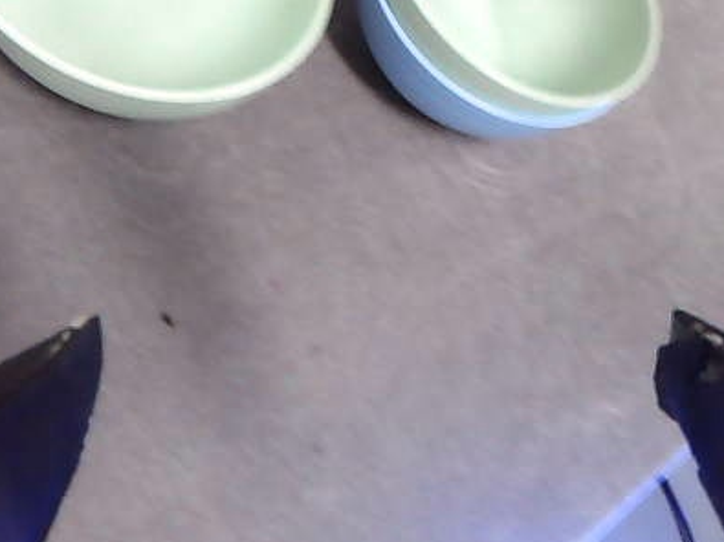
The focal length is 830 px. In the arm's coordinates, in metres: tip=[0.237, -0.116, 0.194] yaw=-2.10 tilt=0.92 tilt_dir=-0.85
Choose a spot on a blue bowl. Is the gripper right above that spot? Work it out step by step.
Blue bowl: at (411, 72)
Spot straight below the gripper: (179, 519)
Offset right in the image ≈ 0.071 m
Offset up in the image ≈ 0.174 m
Image right, in the arm's axes = (cos(yaw), sin(yaw)) = (cos(-2.10), sin(-2.10)) = (-0.505, -0.863)
Image up, in the arm's axes = (-sin(yaw), cos(yaw)) = (0.863, -0.505)
Move = offset right · image right + offset up · image up = 0.071 · (-0.505, -0.863) + 0.174 · (0.863, -0.505) = (0.114, -0.149) m
Goal = tip + move = (0.237, -0.116) + (0.114, -0.149) = (0.351, -0.265) m
Length of the move = √(0.114² + (-0.149)²) = 0.188 m
Lined up (within 0.02 m)? 0.188 ≥ 0.02, so no
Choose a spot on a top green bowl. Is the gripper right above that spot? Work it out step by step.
Top green bowl: at (532, 13)
Spot straight below the gripper: (179, 519)
Offset right in the image ≈ 0.145 m
Offset up in the image ≈ 0.239 m
Image right, in the arm's axes = (cos(yaw), sin(yaw)) = (cos(-2.10), sin(-2.10)) = (-0.505, -0.863)
Image up, in the arm's axes = (-sin(yaw), cos(yaw)) = (0.863, -0.505)
Move = offset right · image right + offset up · image up = 0.145 · (-0.505, -0.863) + 0.239 · (0.863, -0.505) = (0.133, -0.246) m
Goal = tip + move = (0.237, -0.116) + (0.133, -0.246) = (0.370, -0.362) m
Length of the move = √(0.133² + (-0.246)²) = 0.280 m
Lined up (within 0.02 m)? 0.280 ≥ 0.02, so no
